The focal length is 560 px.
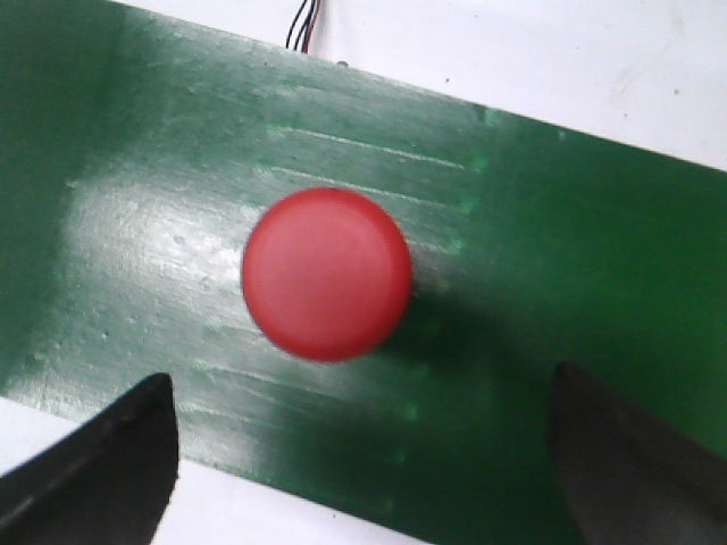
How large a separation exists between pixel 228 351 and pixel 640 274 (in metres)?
0.143

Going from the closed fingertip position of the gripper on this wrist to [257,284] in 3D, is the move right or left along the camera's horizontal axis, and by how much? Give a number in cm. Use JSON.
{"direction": "left", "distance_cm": 2.3}

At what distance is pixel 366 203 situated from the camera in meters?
0.115

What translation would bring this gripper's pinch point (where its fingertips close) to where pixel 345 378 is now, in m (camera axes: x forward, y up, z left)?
(0.076, -0.009, 0.008)

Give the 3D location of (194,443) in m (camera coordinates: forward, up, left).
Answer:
(0.193, -0.063, 0.057)

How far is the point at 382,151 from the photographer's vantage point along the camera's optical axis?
199 mm

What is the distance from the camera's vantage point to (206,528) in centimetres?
25.7

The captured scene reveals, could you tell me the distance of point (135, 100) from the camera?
0.204 m

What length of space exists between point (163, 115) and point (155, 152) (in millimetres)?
14

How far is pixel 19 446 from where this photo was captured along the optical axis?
0.265 meters

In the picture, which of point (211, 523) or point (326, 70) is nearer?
point (326, 70)

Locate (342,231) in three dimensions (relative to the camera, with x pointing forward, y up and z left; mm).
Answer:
(111, 6, 3)

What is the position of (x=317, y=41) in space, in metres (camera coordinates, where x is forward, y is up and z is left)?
(0.273, 0.106, 0.020)

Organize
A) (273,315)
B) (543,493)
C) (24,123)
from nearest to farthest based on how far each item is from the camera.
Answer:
1. (273,315)
2. (543,493)
3. (24,123)

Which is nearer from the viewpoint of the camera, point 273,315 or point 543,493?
point 273,315

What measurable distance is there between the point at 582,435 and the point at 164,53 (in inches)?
7.31

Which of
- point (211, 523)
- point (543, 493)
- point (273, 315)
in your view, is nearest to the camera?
point (273, 315)

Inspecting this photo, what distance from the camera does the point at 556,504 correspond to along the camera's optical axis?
0.186 m

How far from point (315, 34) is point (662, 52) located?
0.548 ft

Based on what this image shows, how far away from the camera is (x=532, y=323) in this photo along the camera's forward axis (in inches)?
7.55

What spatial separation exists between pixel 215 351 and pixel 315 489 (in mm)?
58

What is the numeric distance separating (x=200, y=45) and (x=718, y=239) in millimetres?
194

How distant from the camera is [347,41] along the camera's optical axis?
273mm

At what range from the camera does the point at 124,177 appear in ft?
0.663

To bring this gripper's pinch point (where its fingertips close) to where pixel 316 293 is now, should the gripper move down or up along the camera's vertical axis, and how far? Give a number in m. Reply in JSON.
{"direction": "up", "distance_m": 0.025}

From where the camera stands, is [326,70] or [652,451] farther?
[326,70]

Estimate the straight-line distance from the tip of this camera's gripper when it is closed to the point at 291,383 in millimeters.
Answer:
82
